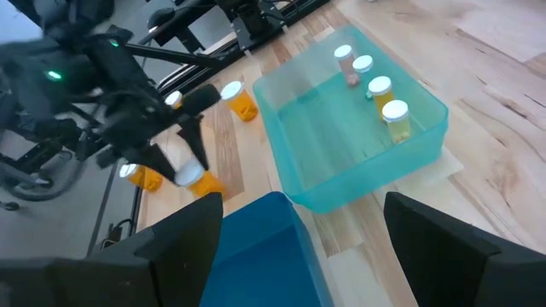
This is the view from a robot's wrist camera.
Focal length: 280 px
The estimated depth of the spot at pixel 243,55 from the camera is 28.0 inches.
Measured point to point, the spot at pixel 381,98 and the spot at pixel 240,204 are 9.7 inches apart.
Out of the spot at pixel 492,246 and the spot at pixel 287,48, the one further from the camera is the spot at pixel 287,48.
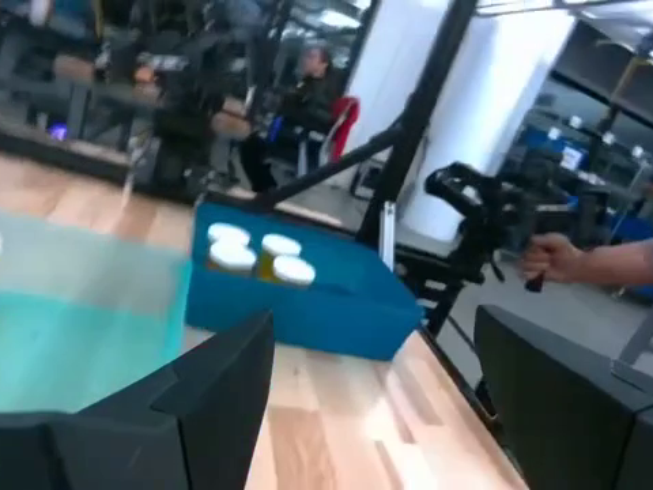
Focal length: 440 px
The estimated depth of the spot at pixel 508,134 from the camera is 135.3 inches.
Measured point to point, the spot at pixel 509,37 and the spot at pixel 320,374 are 130.6 inches apart.
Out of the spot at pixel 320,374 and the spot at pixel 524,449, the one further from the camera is the spot at pixel 320,374.
